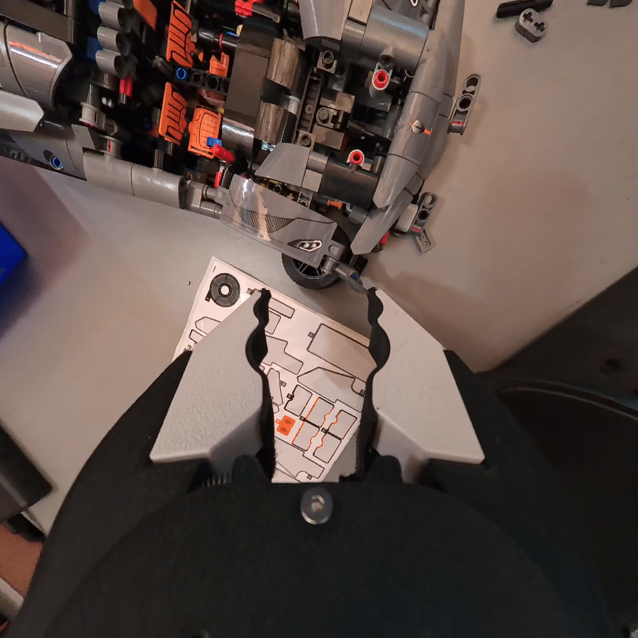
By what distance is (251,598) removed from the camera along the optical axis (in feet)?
0.128

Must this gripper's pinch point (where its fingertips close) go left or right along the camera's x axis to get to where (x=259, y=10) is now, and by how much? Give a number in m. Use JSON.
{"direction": "left", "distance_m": 0.026}

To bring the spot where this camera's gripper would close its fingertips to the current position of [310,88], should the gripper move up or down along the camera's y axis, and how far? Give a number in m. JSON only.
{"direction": "up", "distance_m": 0.092}

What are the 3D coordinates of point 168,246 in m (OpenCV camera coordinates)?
(-0.106, -0.051, 0.189)

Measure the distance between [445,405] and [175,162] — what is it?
171 mm

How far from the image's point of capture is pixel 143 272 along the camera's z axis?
19.6 centimetres

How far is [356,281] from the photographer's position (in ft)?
0.475

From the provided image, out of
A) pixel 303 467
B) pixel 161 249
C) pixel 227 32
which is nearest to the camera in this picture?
pixel 227 32

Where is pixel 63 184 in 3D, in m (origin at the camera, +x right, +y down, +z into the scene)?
(-0.180, -0.094, 0.189)

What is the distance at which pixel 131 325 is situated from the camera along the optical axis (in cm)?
20.6

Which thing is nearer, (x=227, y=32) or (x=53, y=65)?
(x=53, y=65)

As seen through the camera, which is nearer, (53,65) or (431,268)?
(53,65)

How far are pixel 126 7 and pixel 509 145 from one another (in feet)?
0.636

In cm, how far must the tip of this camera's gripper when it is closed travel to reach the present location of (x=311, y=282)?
1.7

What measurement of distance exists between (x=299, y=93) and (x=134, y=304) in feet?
0.585

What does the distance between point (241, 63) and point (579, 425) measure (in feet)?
0.664

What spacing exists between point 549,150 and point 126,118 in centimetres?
22.3

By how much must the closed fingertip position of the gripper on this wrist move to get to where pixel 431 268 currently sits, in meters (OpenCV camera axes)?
(0.071, -0.017, 0.018)

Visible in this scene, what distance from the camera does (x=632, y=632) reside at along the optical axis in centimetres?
12.7

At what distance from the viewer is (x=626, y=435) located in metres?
0.089

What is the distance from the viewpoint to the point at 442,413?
0.070 meters

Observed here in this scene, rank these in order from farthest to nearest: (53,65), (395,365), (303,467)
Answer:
(303,467) > (53,65) > (395,365)

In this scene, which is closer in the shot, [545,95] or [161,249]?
[545,95]

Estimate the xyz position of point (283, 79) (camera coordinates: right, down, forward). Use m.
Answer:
(-0.015, -0.105, 0.117)

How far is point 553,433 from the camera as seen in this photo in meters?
0.099

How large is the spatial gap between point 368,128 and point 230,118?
68 millimetres

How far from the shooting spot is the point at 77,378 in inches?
8.76
